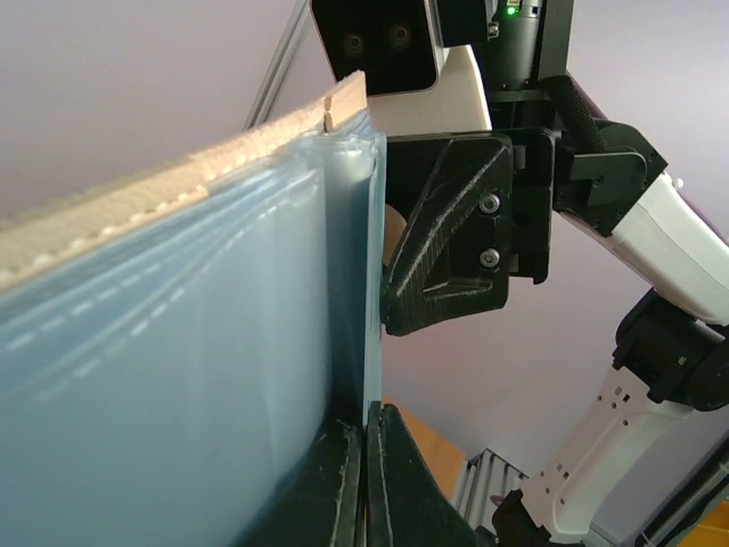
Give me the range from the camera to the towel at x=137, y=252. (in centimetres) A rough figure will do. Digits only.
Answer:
not in view
Find the depth of the pale grey-blue bifold card holder at x=172, y=365. (in centimetres) A rough figure will do. Digits only.
Answer:
6
need distance the spot at pixel x=268, y=101 to the spot at pixel x=295, y=259
(in centimetres) A rough figure will do. Digits only.
Answer:
88
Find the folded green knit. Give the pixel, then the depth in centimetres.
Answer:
not found
